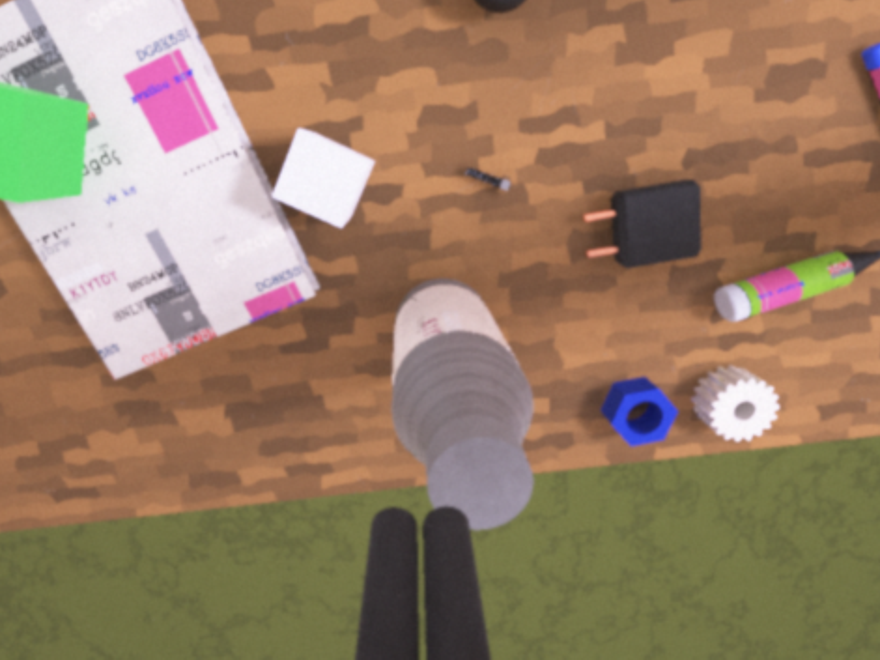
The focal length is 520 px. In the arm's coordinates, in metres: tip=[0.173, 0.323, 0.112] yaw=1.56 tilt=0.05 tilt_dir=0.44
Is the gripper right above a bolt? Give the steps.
Bolt: at (490, 180)
Spot straight below the gripper: (414, 406)
Error right in the picture ≈ 0.042 m
Error up in the picture ≈ 0.069 m
Picture right, in the arm's axes = (cos(yaw), sin(yaw)) = (cos(1.56), sin(1.56)) = (0.011, 1.000)
Picture up, in the arm's axes = (-sin(yaw), cos(yaw)) = (-1.000, 0.011)
Move = error right * picture right + error up * picture up = 0.042 * (0.011, 1.000) + 0.069 * (-1.000, 0.011) = (-0.069, 0.043) m
Target = tip + move = (0.173, 0.323) + (-0.069, 0.043) = (0.104, 0.366) m
Length of the move = sqrt((-0.069)^2 + 0.043^2) = 0.081 m
Lined up (within 0.02 m)? 0.081 >= 0.02, so no
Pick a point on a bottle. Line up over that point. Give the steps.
Bottle: at (462, 402)
Spot straight below the gripper: (414, 406)
Error right in the picture ≈ 0.015 m
Error up in the picture ≈ 0.006 m
Picture right, in the arm's axes = (cos(yaw), sin(yaw)) = (cos(1.56), sin(1.56)) = (0.011, 1.000)
Picture up, in the arm's axes = (-sin(yaw), cos(yaw)) = (-1.000, 0.011)
Move = error right * picture right + error up * picture up = 0.015 * (0.011, 1.000) + 0.006 * (-1.000, 0.011) = (-0.006, 0.015) m
Target = tip + move = (0.173, 0.323) + (-0.006, 0.015) = (0.167, 0.338) m
Length of the move = sqrt((-0.006)^2 + 0.015^2) = 0.016 m
Lined up before the move (within 0.02 m)? 0.016 < 0.02, so yes
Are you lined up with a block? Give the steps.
Block: at (322, 178)
Spot straight below the gripper: (414, 406)
Error right in the picture ≈ -0.037 m
Error up in the picture ≈ 0.074 m
Picture right, in the arm's axes = (cos(yaw), sin(yaw)) = (cos(1.56), sin(1.56)) = (0.011, 1.000)
Picture up, in the arm's axes = (-sin(yaw), cos(yaw)) = (-1.000, 0.011)
Move = error right * picture right + error up * picture up = -0.037 * (0.011, 1.000) + 0.074 * (-1.000, 0.011) = (-0.074, -0.036) m
Target = tip + move = (0.173, 0.323) + (-0.074, -0.036) = (0.099, 0.287) m
Length of the move = sqrt((-0.074)^2 + (-0.036)^2) = 0.082 m
Lined up (within 0.02 m)? 0.082 >= 0.02, so no
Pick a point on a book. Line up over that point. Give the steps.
Book: at (150, 163)
Spot straight below the gripper: (414, 406)
Error right in the picture ≈ -0.123 m
Error up in the picture ≈ 0.081 m
Picture right, in the arm's axes = (cos(yaw), sin(yaw)) = (cos(1.56), sin(1.56)) = (0.011, 1.000)
Picture up, in the arm's axes = (-sin(yaw), cos(yaw)) = (-1.000, 0.011)
Move = error right * picture right + error up * picture up = -0.123 * (0.011, 1.000) + 0.081 * (-1.000, 0.011) = (-0.082, -0.122) m
Target = tip + move = (0.173, 0.323) + (-0.082, -0.122) = (0.091, 0.201) m
Length of the move = sqrt((-0.082)^2 + (-0.122)^2) = 0.147 m
Lined up before the move (within 0.02 m)? 0.147 >= 0.02, so no
